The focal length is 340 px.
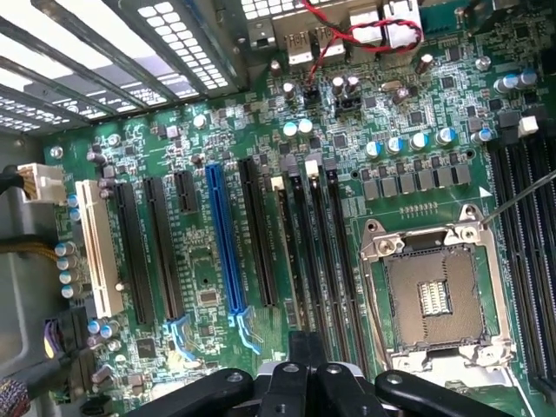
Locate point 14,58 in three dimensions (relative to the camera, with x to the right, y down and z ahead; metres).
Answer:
(-0.108, -0.063, 0.139)

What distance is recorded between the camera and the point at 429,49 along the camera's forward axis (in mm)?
199

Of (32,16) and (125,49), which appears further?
(125,49)

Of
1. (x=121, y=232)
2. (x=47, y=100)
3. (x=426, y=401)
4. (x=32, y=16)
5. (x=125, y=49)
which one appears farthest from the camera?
(x=121, y=232)

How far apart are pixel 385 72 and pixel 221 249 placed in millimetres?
144

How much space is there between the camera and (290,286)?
0.210 meters

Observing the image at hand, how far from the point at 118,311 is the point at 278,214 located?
0.119m

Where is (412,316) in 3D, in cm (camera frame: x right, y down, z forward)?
(8.0, 6.2, 20.1)

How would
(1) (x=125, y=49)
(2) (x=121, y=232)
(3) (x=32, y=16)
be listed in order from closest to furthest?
(3) (x=32, y=16)
(1) (x=125, y=49)
(2) (x=121, y=232)

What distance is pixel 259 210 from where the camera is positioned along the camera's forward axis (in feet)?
0.662

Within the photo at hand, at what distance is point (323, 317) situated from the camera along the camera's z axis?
0.206m

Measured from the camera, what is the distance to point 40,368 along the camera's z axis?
0.163 meters

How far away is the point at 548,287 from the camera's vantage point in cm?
19.0

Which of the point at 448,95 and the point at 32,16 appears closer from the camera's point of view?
the point at 32,16

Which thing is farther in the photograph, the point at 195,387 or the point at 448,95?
the point at 448,95

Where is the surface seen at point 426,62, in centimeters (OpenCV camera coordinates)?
(8.3, -8.4, 18.8)

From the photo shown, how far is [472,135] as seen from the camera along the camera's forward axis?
197 millimetres

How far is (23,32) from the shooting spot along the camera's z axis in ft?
0.405

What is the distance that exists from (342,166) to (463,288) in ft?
0.329

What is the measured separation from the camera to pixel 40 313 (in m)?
0.211

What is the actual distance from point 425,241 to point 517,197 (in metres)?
0.054

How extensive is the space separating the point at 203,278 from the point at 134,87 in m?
0.119

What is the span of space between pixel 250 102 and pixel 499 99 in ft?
0.478
